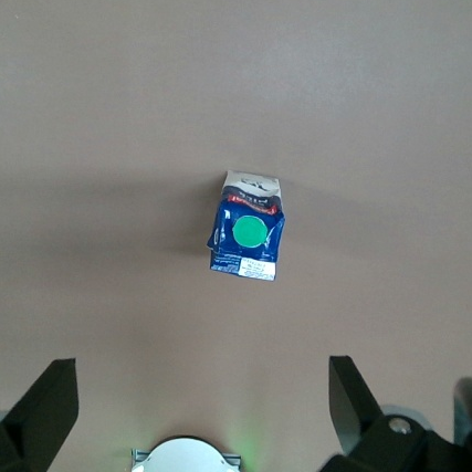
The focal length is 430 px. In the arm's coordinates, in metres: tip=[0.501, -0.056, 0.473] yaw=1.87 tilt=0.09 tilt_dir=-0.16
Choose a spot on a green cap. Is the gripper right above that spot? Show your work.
Green cap: pixel (249, 229)
Spot straight below the gripper: (229, 210)
Gap right in the picture ≈ 0.020 m
Gap up in the picture ≈ -0.017 m
Picture right, in the arm's axes = (cos(yaw), sin(yaw)) = (cos(1.87), sin(1.87)) = (-0.295, 0.956)
Picture up, in the arm's axes = (-sin(yaw), cos(yaw)) = (-0.956, -0.295)
Move = gap right * picture right + gap up * picture up = 0.020 * (-0.295, 0.956) + (-0.017) * (-0.956, -0.295) = (0.010, 0.024) m
Goal = tip + move = (0.501, -0.056) + (0.010, 0.024) = (0.511, -0.032) m
Distance to move = sqrt(0.010^2 + 0.024^2) = 0.026 m
Lined up (within 0.02 m)? 0.026 >= 0.02, so no
